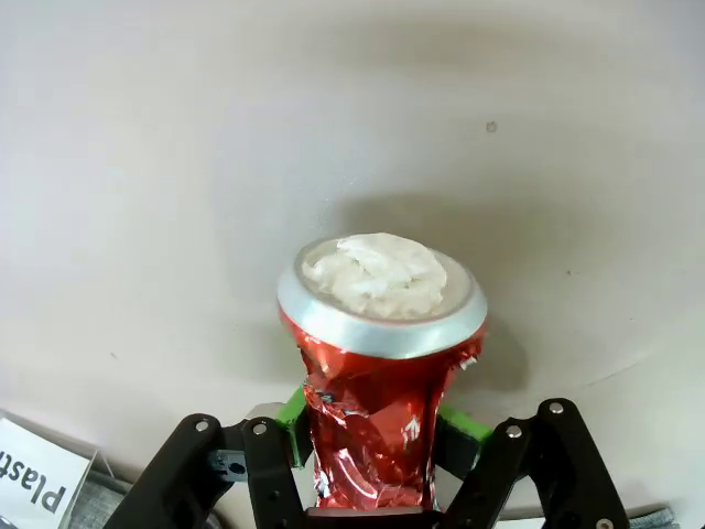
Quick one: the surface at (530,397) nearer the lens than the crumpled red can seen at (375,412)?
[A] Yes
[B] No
B
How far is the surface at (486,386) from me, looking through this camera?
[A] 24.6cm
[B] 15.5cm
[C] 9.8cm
B
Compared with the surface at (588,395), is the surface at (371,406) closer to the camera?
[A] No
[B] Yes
B
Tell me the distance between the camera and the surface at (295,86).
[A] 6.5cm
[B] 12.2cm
B
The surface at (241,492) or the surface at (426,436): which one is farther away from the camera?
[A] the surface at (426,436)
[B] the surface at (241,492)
B
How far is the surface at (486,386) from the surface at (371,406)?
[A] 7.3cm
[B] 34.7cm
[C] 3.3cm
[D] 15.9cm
A
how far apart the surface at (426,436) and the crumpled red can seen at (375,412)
2.1cm
